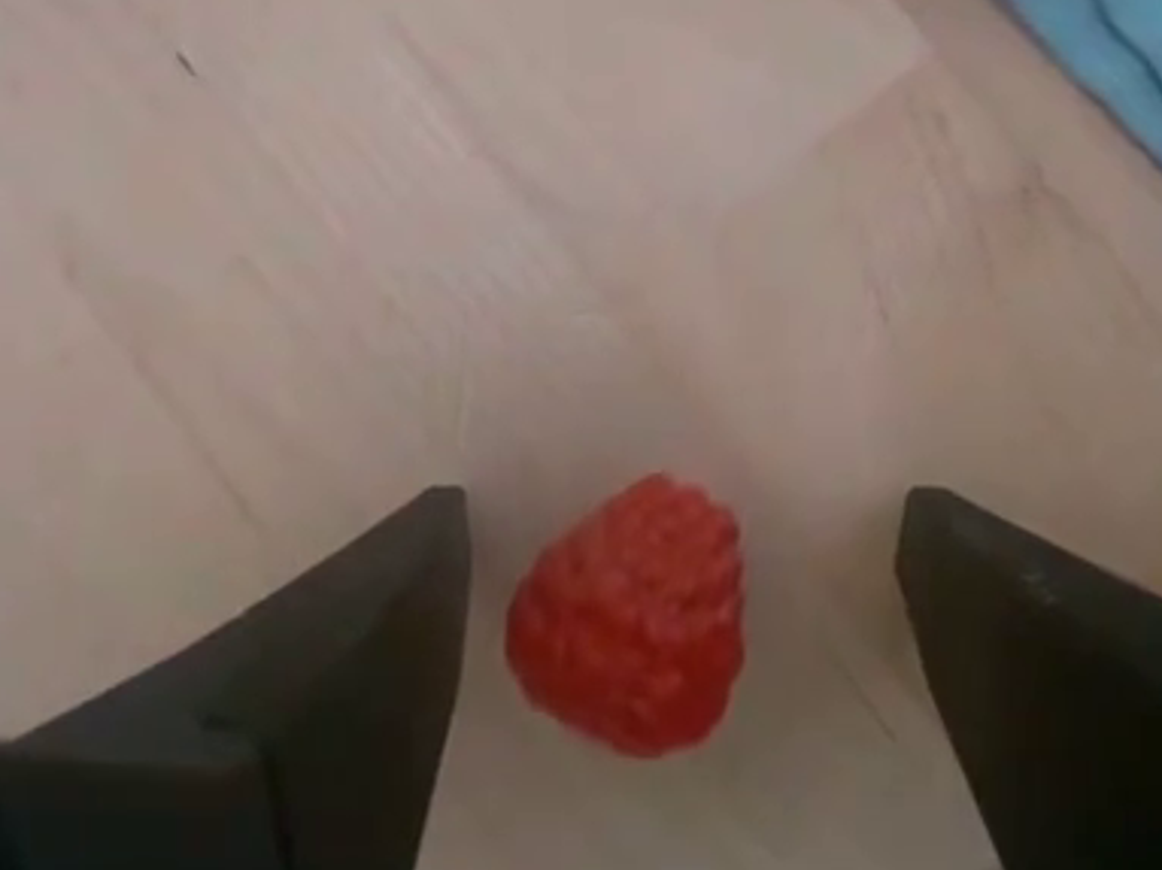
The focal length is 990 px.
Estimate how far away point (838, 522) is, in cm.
9.6
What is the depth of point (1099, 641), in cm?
7.2
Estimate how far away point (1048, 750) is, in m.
0.080
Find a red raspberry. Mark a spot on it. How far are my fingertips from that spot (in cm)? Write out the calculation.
Where the fingertips would meet: pixel (707, 542), depth ≈ 10.9 cm
Red raspberry: pixel (629, 610), depth ≈ 8.6 cm
Forward = object depth − fingertip depth = 8.6 − 10.9 = -2.3 cm
Right of the fingertips ≈ -0.9 cm
Down from the fingertips ≈ 0.2 cm
Total distance = √(forward² + right² + down²) = √((-2.3)² + (-0.9)² + 0.2²) = 2.5 cm
